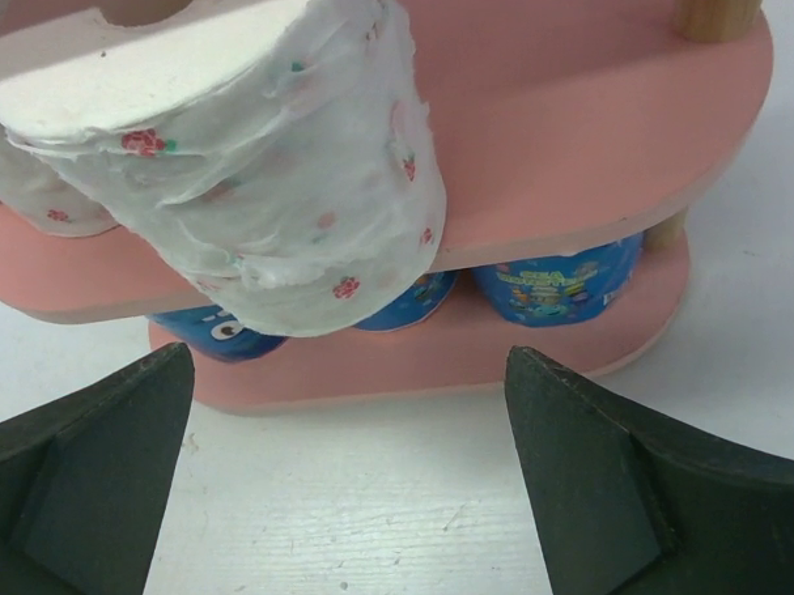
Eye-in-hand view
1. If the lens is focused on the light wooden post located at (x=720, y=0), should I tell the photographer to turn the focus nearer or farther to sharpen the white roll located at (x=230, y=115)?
Nearer
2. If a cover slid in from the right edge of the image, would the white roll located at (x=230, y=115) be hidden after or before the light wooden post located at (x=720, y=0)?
After
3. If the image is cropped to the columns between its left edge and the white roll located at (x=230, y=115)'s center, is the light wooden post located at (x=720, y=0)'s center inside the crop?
No
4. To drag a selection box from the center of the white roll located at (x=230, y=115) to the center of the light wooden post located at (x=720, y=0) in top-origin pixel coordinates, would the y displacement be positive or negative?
Negative
